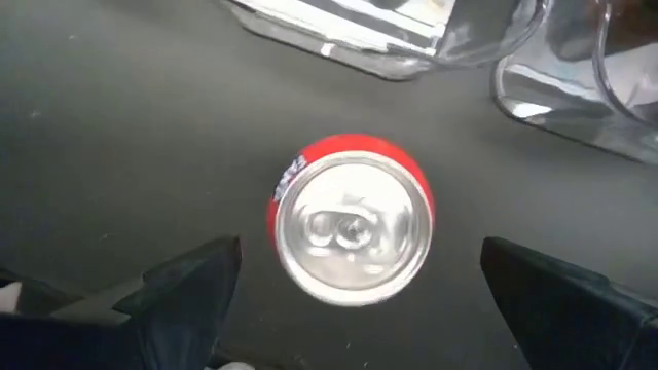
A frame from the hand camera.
Question: the can at (351, 210), width
1) 6.0 centimetres
2) 3.0 centimetres
3) 4.2 centimetres
Answer: 1

Question: What's the z-distance of the can at (351, 210) from the camera?
1) 11.7 centimetres
2) 67.2 centimetres
3) 37.5 centimetres
4) 20.9 centimetres
Answer: 1

